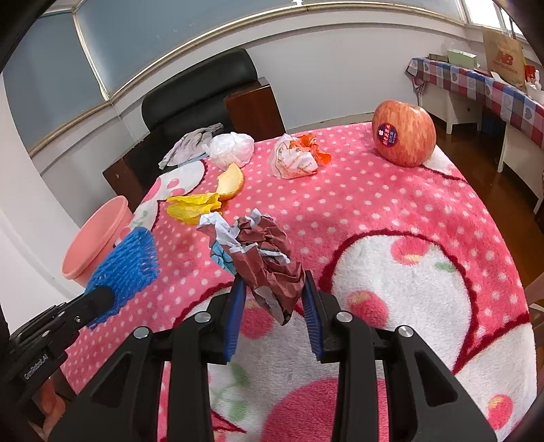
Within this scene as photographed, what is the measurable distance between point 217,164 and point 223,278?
0.181 metres

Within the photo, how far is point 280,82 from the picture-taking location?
121.6cm

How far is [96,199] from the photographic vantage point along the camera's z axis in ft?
3.340

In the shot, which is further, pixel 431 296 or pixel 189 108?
pixel 189 108

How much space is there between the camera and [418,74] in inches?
38.55

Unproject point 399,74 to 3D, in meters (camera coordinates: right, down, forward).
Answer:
(0.983, -1.155, 1.086)

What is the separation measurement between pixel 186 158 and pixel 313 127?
3.352 feet

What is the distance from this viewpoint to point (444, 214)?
14.1 centimetres

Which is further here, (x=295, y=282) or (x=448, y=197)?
(x=448, y=197)

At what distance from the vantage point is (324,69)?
1136 mm

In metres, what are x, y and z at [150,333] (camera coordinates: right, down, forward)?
(-0.049, 0.044, 0.065)

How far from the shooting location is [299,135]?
0.312 metres

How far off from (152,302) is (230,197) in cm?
15.8

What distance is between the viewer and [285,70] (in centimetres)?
114.9

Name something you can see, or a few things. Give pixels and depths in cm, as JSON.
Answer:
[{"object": "crumpled brown paper wad", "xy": [265, 258], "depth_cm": 11.9}, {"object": "apple", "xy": [403, 133], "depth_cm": 17.1}]

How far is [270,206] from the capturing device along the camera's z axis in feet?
0.755

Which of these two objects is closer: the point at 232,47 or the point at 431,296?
the point at 431,296

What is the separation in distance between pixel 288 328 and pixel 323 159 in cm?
19.3
